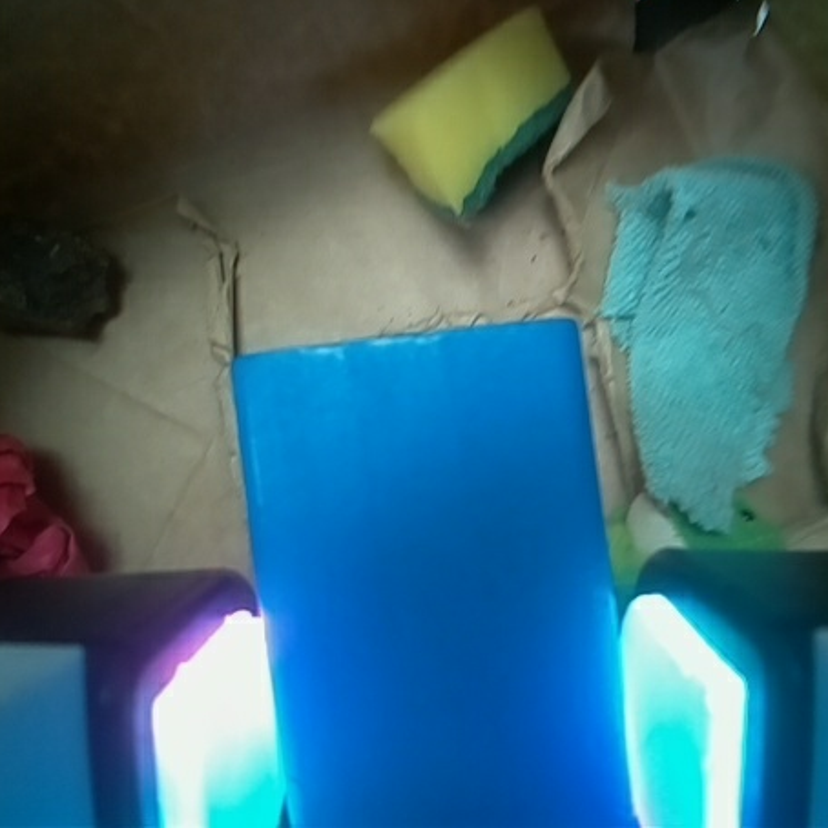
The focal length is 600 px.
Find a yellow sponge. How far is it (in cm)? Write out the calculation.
Location: (493, 99)
Edge pixels: (447, 62), (520, 151)
Size in the image = sqrt((520 - 447)^2 + (151 - 62)^2) = 115 px
True size ≈ 2.9 cm
Depth = focal length * true size / size in the image = 600 * 2.9 / 115 = 15.1 cm
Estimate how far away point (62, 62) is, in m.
0.143
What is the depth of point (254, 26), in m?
0.155
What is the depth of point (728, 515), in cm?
16.4
